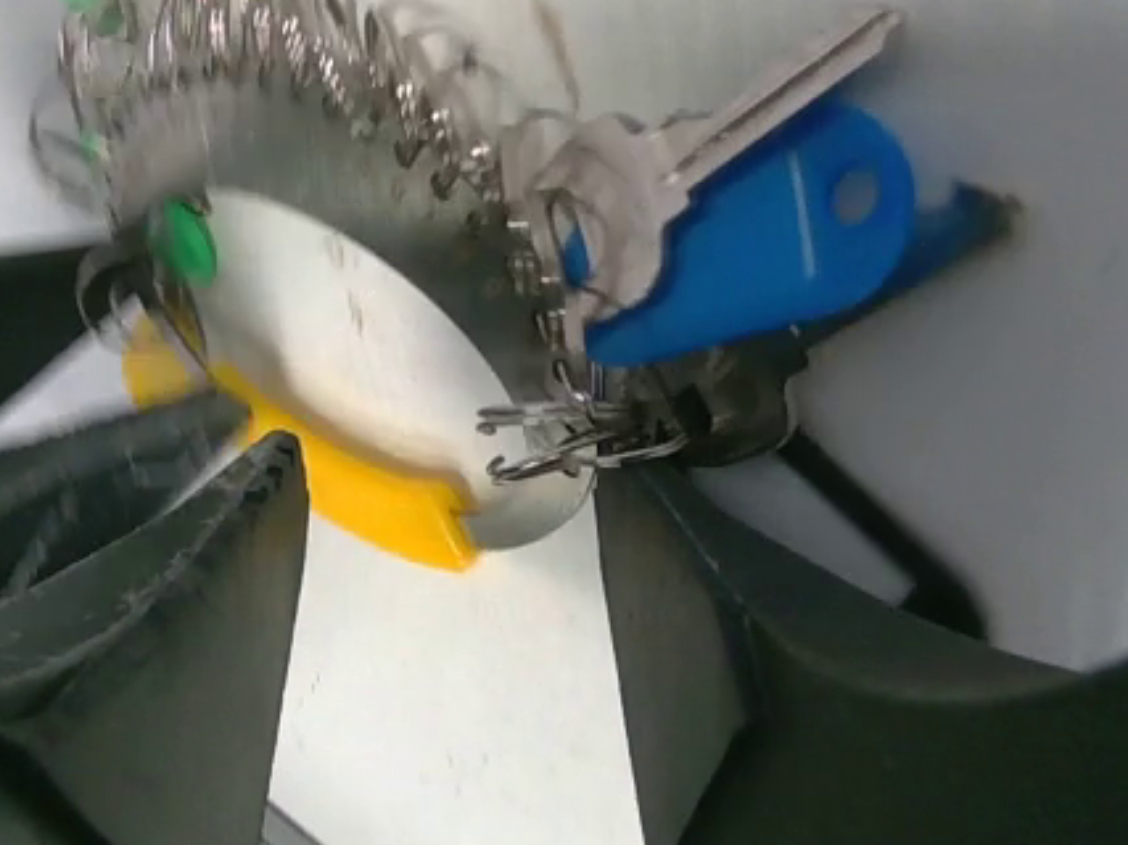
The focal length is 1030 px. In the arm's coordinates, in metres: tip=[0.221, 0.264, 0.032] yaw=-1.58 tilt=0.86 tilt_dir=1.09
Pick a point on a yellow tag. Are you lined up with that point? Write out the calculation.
Yellow tag: pixel (410, 513)
Spot straight below the gripper: (521, 419)
Offset right in the picture: about -0.024 m
Offset up in the picture: about -0.031 m
Picture right, in the arm's axes = (cos(yaw), sin(yaw)) = (cos(-1.58), sin(-1.58)) = (-0.009, -1.000)
Picture up, in the arm's axes = (-sin(yaw), cos(yaw)) = (1.000, -0.009)
Move = offset right * picture right + offset up * picture up = -0.024 * (-0.009, -1.000) + (-0.031) * (1.000, -0.009) = (-0.031, 0.024) m
Target = tip + move = (0.221, 0.264) + (-0.031, 0.024) = (0.190, 0.288) m
Length of the move = sqrt((-0.031)^2 + 0.024^2) = 0.039 m
Lined up (within 0.02 m)? 0.039 >= 0.02, so no
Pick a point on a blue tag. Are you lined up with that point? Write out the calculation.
Blue tag: pixel (796, 231)
Spot straight below the gripper: (521, 419)
Offset right in the picture: about 0.041 m
Offset up in the picture: about 0.046 m
Picture right, in the arm's axes = (cos(yaw), sin(yaw)) = (cos(-1.58), sin(-1.58)) = (-0.009, -1.000)
Picture up, in the arm's axes = (-sin(yaw), cos(yaw)) = (1.000, -0.009)
Move = offset right * picture right + offset up * picture up = 0.041 * (-0.009, -1.000) + 0.046 * (1.000, -0.009) = (0.046, -0.041) m
Target = tip + move = (0.221, 0.264) + (0.046, -0.041) = (0.267, 0.223) m
Length of the move = sqrt(0.046^2 + (-0.041)^2) = 0.062 m
Lined up (within 0.02 m)? 0.062 >= 0.02, so no
